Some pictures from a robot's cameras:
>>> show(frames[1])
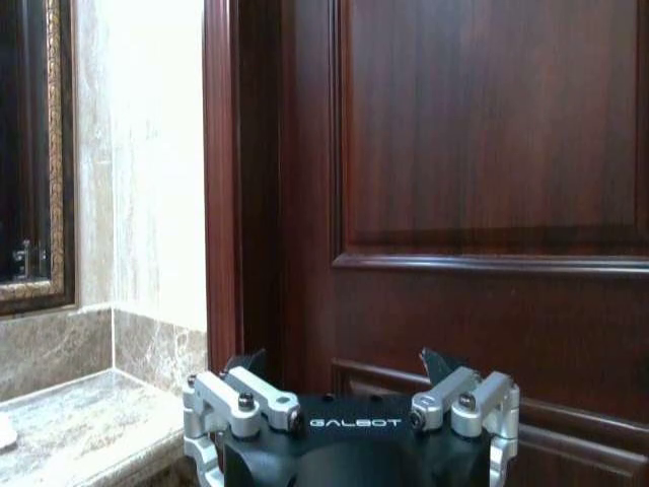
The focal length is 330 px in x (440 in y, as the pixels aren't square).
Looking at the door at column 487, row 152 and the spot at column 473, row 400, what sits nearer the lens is the spot at column 473, row 400.
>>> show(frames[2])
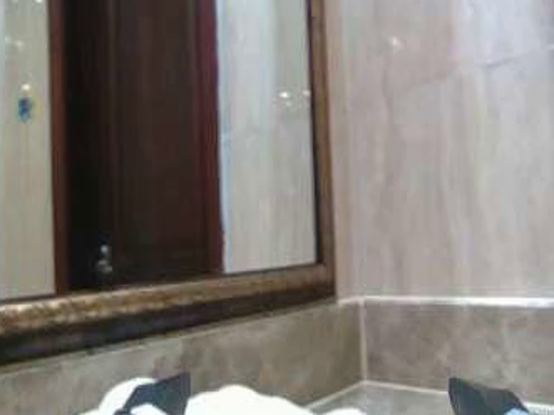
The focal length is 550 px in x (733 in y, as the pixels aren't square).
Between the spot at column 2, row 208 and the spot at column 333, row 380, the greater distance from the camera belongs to the spot at column 2, row 208.
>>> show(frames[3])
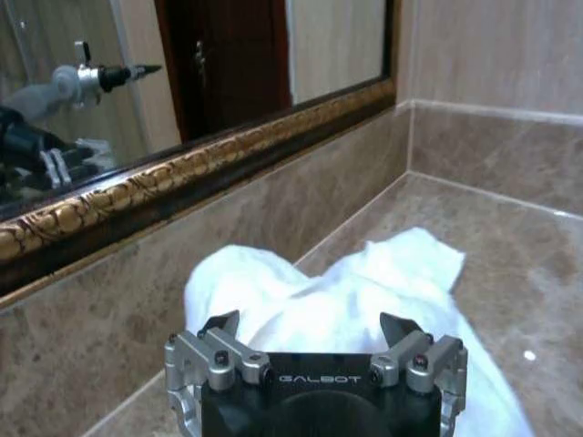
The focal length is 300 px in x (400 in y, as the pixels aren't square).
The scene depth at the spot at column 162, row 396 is three hundred eleven millimetres.
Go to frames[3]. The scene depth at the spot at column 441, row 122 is six hundred seven millimetres.
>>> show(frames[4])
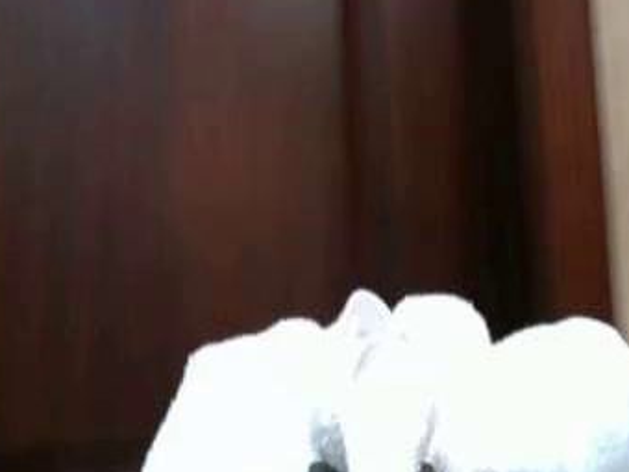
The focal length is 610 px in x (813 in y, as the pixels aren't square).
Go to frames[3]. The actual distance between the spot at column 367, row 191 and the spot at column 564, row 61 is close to three hundred thirty-nine millimetres.
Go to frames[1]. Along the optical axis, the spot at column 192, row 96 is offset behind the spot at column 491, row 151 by two hundred three millimetres.
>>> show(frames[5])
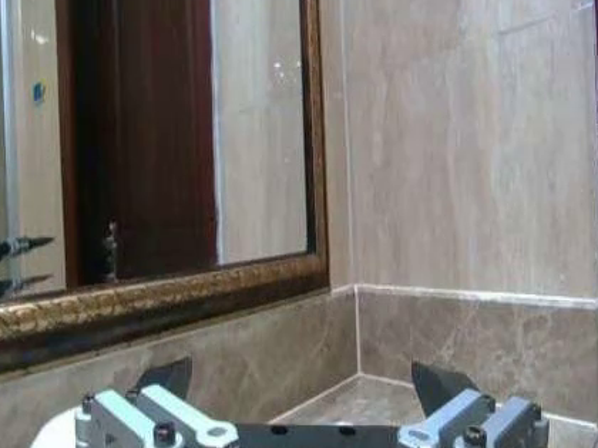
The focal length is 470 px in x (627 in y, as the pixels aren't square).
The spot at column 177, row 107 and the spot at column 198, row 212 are two hundred ninety-six millimetres apart.
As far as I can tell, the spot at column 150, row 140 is one thousand three hundred sixty-nine millimetres from the camera.
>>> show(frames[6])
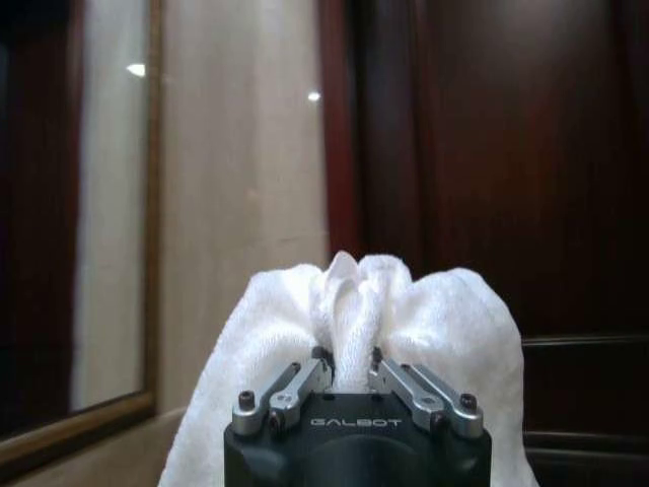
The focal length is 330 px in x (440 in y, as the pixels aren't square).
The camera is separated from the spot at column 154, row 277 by seven hundred twenty-four millimetres.
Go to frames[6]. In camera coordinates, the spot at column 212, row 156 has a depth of eight hundred seventy-nine millimetres.
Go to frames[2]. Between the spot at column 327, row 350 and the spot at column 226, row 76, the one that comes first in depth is the spot at column 327, row 350.
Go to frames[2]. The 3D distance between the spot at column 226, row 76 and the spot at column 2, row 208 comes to one thousand one hundred twenty-two millimetres.
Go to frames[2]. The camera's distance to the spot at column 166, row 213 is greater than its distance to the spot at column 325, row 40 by five hundred thirty millimetres.
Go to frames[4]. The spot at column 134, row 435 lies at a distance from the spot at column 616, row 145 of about five hundred fifty-seven millimetres.
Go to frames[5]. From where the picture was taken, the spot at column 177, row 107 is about one thousand two hundred seventy-one millimetres away.
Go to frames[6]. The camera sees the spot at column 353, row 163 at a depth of seven hundred seventeen millimetres.
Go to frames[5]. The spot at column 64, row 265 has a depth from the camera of one thousand four hundred ninety-seven millimetres.
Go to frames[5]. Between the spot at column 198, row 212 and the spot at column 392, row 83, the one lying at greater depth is the spot at column 198, row 212.
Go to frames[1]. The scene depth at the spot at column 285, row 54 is six hundred twenty-five millimetres.
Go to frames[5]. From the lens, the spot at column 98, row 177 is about one thousand five hundred forty millimetres away.
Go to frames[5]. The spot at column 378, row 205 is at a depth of eight hundred fourteen millimetres.
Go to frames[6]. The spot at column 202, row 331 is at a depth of eight hundred thirty-nine millimetres.
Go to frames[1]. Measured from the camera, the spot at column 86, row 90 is seven hundred sixty-two millimetres away.
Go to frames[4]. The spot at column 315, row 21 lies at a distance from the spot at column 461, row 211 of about two hundred thirty-eight millimetres.
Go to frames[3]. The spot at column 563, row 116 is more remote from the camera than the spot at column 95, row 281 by two hundred twenty-four millimetres.
